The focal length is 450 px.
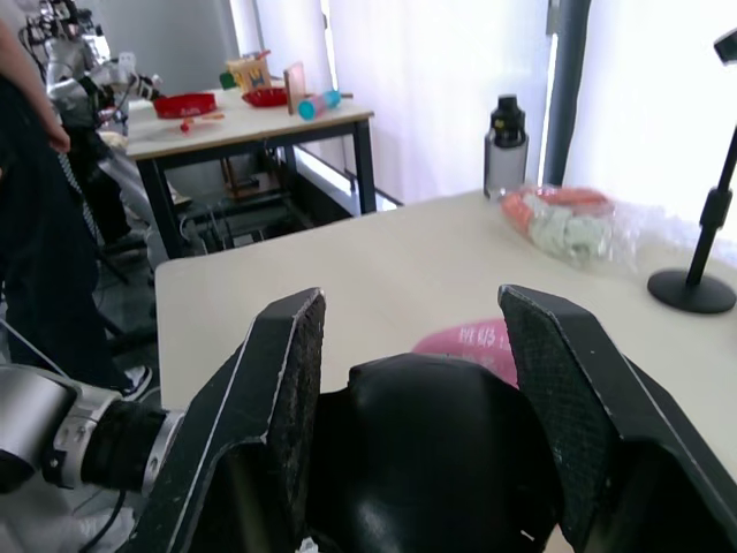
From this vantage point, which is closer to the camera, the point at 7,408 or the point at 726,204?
the point at 7,408

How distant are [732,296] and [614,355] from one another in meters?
0.642

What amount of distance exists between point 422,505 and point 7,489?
36.5 centimetres

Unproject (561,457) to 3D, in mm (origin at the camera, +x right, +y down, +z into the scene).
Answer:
(31, 30, 70)

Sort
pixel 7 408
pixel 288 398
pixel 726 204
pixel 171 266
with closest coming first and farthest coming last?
pixel 288 398, pixel 7 408, pixel 726 204, pixel 171 266

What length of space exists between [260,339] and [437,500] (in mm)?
36

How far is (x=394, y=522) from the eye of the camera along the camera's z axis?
0.067 meters

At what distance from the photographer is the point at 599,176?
91.9 centimetres

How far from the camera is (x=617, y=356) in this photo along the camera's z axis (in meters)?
0.066

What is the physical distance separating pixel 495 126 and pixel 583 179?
0.265 meters

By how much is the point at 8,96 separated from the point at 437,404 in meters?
1.291

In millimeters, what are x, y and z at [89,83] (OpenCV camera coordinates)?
(-868, -584, 1382)

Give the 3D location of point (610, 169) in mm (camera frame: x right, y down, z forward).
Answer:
(484, -202, 890)

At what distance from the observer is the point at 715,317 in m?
0.533

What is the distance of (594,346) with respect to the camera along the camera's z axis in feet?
0.221

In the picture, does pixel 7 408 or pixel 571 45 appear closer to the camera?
pixel 7 408

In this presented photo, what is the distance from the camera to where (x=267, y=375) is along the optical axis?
2.54 inches

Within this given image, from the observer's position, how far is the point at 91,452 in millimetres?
305

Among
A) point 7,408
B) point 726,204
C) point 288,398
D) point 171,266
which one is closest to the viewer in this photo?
point 288,398

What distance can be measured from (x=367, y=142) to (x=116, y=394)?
4.512ft

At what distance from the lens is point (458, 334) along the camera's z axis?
14.06 inches

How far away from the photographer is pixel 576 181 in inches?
38.42
